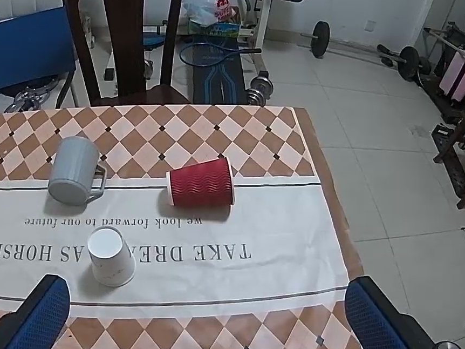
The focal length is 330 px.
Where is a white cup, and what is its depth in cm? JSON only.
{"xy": [111, 256], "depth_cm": 45.7}
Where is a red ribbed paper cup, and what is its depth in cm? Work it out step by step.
Location: (204, 183)
Endpoints: (168, 186), (231, 181)
Span in pixels = √((231 − 168)² + (186 − 181)²) = 63 px
Real span ≈ 11.1 cm
Distance from the camera = focal length × real span / span in pixels = 330 × 11.1 / 63 = 58.1 cm
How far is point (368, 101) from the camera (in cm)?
218.1
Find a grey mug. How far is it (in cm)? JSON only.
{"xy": [75, 170], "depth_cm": 56.0}
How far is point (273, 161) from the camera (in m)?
0.714
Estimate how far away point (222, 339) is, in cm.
48.1
